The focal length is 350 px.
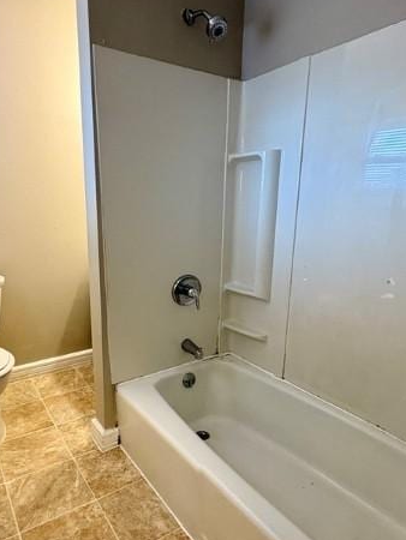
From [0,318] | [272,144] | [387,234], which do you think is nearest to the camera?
[387,234]

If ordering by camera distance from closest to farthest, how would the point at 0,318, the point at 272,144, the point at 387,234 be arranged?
1. the point at 387,234
2. the point at 272,144
3. the point at 0,318

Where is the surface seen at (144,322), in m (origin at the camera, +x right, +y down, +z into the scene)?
(-0.29, 0.26, 1.66)

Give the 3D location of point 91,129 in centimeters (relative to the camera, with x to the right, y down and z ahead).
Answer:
(-44, -54, 141)

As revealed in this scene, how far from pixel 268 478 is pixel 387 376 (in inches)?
26.2

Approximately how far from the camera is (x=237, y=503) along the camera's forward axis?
100cm

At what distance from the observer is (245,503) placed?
1.00m

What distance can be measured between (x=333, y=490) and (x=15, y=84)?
100 inches

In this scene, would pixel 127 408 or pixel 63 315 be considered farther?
pixel 63 315

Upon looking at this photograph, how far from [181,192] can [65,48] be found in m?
1.25

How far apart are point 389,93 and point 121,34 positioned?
999 millimetres

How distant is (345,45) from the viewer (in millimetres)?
1405

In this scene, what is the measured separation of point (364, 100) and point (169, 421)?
54.9 inches

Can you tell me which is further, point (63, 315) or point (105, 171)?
point (63, 315)

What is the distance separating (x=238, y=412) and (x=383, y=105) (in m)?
1.48

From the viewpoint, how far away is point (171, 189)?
164 centimetres

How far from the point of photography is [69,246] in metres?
2.33

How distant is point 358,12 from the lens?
1371mm

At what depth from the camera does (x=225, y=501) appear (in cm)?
104

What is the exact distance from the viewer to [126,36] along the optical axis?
1430 millimetres

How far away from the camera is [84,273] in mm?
2420

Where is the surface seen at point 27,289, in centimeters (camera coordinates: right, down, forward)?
(-114, 13, 219)

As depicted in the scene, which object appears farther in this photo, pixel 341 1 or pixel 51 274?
pixel 51 274
